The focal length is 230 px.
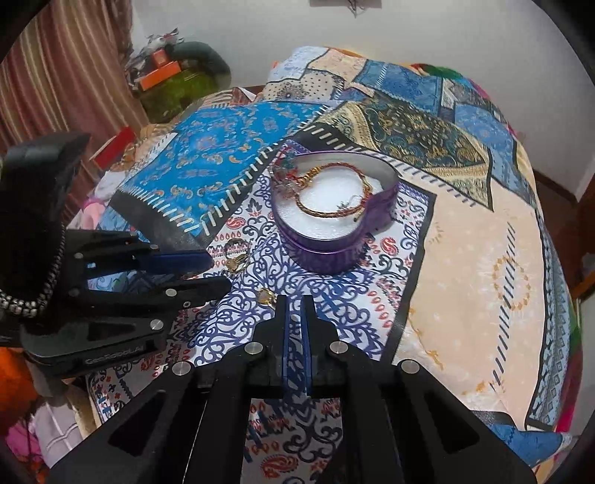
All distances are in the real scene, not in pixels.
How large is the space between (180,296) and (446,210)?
22.6 cm

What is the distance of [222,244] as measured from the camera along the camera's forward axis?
0.632 ft

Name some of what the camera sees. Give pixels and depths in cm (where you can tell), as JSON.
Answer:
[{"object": "gold earring", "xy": [265, 296], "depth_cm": 14.8}, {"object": "purple heart-shaped tin", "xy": [327, 257], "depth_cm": 13.6}, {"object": "patchwork cloth", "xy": [465, 268], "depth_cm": 14.9}, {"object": "red-and-gold bracelet", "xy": [327, 212]}]

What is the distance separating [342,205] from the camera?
15.4cm

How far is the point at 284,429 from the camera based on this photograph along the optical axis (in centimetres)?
9.0

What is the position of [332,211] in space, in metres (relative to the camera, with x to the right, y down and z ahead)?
(0.029, -0.024, 0.154)

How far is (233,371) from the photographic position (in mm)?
66

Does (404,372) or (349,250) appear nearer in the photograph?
(404,372)

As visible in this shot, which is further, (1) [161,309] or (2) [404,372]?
(1) [161,309]

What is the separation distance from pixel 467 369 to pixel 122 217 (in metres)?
0.328

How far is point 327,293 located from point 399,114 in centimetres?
25.3

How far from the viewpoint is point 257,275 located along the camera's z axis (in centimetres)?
15.9

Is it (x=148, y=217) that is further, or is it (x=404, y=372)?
(x=148, y=217)

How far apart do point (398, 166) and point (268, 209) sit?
0.462 feet

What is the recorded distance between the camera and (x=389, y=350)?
10.5 cm

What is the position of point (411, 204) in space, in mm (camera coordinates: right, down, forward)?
(108, -37, 182)

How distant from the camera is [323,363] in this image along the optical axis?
7.2cm

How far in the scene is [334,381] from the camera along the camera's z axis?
65 mm
